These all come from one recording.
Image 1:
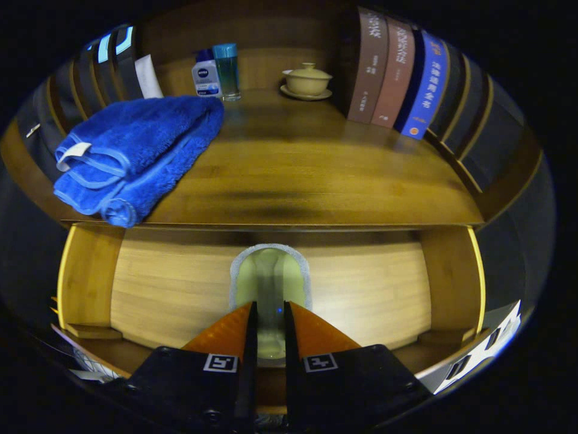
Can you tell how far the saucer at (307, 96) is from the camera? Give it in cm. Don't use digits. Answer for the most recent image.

Twenty-six centimetres.

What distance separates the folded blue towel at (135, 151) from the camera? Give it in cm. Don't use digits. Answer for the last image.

Eleven centimetres.

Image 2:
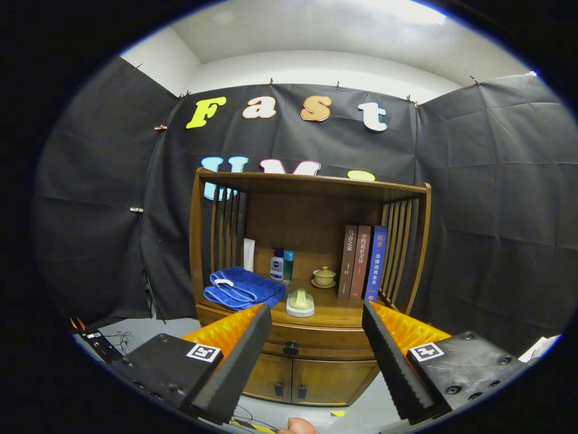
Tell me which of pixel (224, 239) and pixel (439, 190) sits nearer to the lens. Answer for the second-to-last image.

Pixel (439, 190).

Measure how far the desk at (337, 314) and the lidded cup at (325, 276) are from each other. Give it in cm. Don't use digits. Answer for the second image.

Nineteen centimetres.

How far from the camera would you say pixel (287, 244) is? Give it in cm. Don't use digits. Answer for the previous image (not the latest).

Twenty-four centimetres.

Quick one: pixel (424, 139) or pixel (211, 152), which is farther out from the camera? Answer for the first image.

Pixel (424, 139).

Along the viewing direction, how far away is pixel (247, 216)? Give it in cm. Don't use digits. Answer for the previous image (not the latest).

Fourteen centimetres.

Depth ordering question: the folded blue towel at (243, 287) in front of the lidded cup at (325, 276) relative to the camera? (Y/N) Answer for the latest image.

Y.

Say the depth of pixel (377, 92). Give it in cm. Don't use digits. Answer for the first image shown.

Nineteen centimetres.

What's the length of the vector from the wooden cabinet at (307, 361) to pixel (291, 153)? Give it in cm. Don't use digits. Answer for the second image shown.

One hundred fourteen centimetres.

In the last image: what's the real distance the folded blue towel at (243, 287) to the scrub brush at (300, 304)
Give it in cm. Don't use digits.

Sixteen centimetres.

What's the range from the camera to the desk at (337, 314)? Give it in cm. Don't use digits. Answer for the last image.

Forty-four centimetres.

